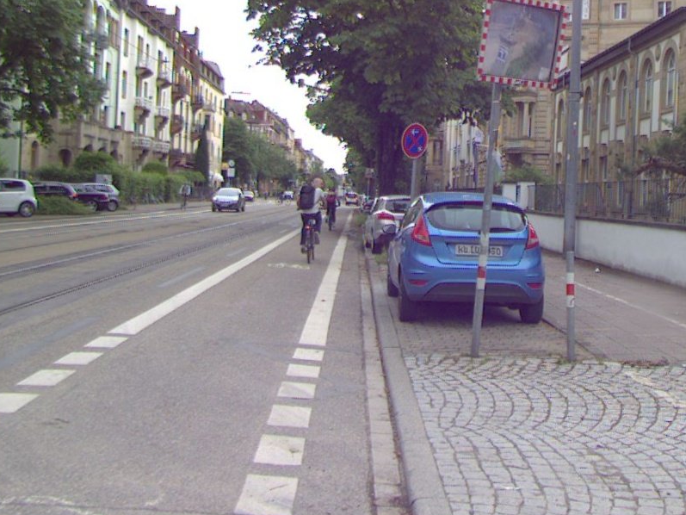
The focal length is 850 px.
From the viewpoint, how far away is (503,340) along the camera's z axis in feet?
26.7

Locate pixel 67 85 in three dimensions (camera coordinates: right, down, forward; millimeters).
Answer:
(-12563, -7626, 39960)

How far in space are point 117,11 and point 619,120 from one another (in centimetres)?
5067

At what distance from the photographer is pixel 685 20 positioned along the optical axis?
91.7 feet

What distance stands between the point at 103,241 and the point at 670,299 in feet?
40.3

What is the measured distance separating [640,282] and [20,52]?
30.4m

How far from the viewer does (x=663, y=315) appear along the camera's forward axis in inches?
381

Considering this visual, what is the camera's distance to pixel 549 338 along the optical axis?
27.5ft

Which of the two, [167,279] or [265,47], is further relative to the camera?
[265,47]

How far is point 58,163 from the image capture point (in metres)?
54.0

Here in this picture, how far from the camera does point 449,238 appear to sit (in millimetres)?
9306

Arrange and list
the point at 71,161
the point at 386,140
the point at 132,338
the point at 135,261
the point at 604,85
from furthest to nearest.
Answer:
the point at 71,161, the point at 604,85, the point at 386,140, the point at 135,261, the point at 132,338

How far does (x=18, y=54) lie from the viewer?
34.6 m

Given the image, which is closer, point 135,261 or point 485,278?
point 485,278

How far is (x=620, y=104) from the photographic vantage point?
35458 mm

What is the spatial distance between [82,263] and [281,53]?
87.2 feet

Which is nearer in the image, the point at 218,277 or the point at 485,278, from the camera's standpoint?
the point at 485,278

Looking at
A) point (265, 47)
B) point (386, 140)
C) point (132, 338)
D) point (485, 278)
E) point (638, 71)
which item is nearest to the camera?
point (132, 338)

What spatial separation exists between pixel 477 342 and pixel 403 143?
24.4 ft

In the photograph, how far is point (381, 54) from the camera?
65.5 ft

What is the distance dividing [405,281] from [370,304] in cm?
167

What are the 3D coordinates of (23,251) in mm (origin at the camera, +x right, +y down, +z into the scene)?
(-5646, -146, 15770)

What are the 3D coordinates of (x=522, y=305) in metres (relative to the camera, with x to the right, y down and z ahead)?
(2.05, 0.53, 9.57)
